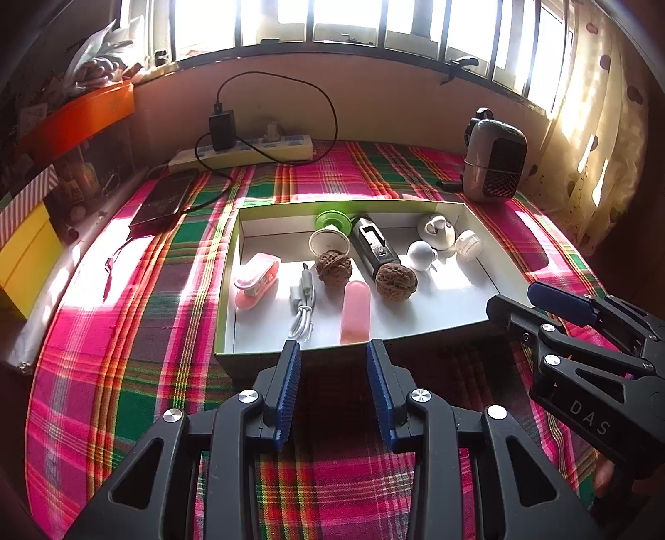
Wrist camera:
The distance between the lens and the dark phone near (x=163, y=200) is 27.8 centimetres.
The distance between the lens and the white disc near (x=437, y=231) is 24.0 centimetres.
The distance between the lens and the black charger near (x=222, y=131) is 34.7 centimetres.
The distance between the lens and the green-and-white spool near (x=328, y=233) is 20.3 centimetres.
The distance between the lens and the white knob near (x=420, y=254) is 21.1 centimetres.
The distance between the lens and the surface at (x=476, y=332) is 16.0 centimetres.
